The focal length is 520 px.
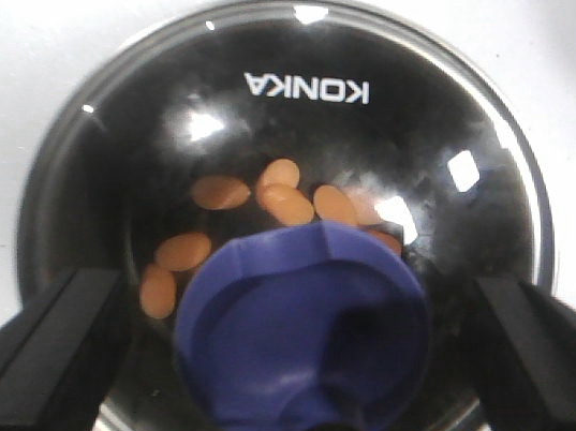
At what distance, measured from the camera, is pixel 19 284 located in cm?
16.8

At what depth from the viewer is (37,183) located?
167 millimetres

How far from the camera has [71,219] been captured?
0.573 feet

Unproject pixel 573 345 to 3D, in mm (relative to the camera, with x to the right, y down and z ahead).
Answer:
(42, 19, 78)

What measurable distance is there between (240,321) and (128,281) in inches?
5.48

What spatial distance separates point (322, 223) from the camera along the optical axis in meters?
0.119

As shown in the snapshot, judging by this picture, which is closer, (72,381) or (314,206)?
(72,381)

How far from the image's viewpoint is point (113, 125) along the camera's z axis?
6.94 inches

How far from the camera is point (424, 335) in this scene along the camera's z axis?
0.125m

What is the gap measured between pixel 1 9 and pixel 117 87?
11.4cm

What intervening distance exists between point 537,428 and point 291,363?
61 mm

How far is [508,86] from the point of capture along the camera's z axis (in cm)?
25.3

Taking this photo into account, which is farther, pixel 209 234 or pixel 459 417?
pixel 209 234

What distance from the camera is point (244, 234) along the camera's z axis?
0.251 m

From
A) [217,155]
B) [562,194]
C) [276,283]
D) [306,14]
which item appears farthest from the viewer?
[562,194]

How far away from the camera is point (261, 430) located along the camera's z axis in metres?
0.126

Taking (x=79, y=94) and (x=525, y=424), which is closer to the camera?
(x=525, y=424)

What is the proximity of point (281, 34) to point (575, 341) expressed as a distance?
5.03 inches

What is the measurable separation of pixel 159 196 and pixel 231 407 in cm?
13.7

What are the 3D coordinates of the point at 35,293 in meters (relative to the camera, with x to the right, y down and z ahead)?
(-0.078, 0.024, 0.167)

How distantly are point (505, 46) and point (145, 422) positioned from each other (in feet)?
0.742

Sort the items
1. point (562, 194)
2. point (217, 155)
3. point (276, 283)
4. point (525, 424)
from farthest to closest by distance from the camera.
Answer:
point (562, 194), point (217, 155), point (276, 283), point (525, 424)

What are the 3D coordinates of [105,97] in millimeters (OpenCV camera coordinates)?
(-58, -38, 168)
